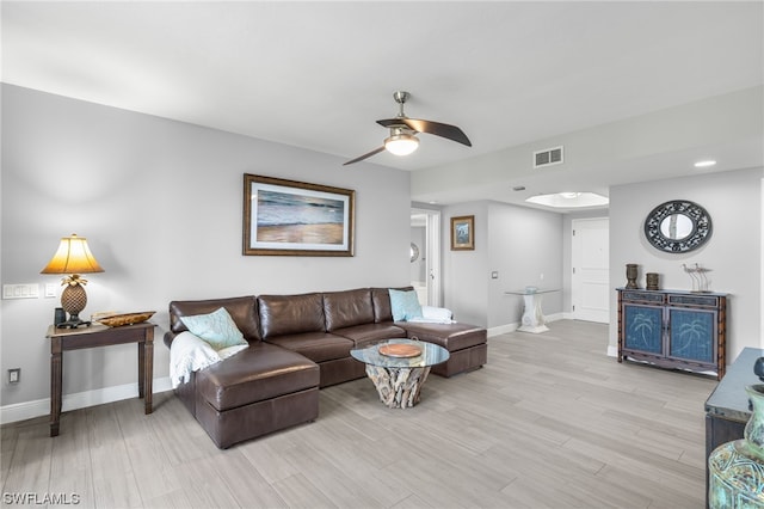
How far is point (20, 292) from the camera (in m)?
3.029
